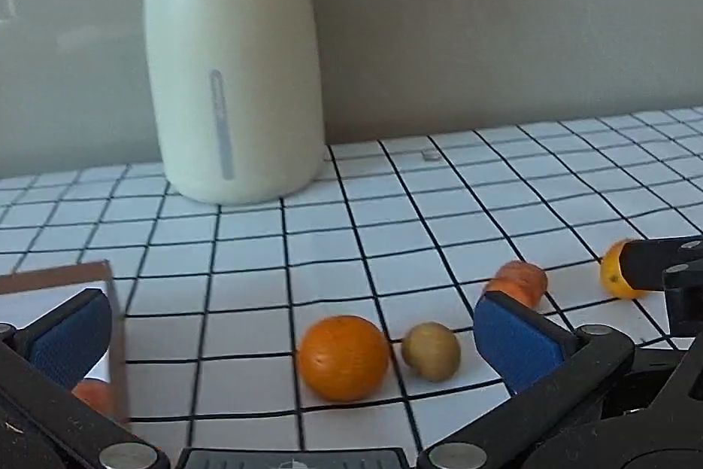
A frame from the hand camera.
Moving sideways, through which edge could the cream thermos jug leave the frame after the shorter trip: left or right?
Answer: left
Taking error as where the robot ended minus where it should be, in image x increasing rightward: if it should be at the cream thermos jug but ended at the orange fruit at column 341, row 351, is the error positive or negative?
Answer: positive
